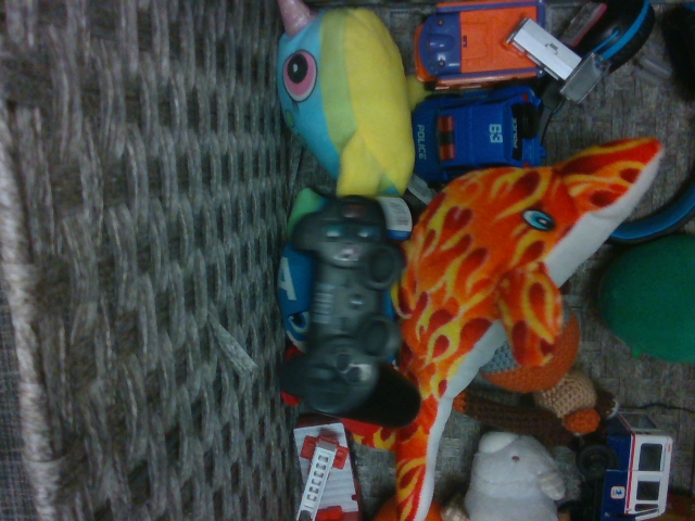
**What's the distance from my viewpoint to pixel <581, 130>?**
About 25.9 cm

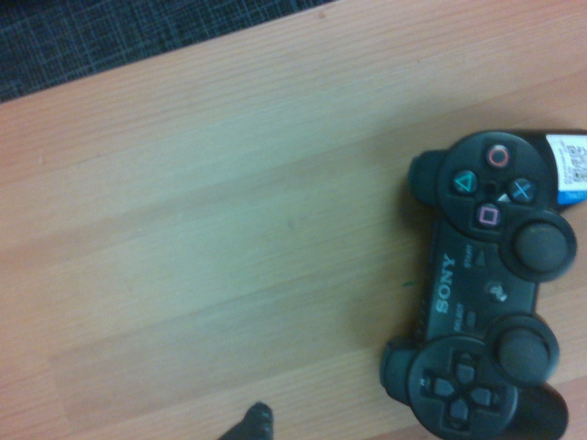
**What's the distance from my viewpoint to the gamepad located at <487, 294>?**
About 24.0 cm

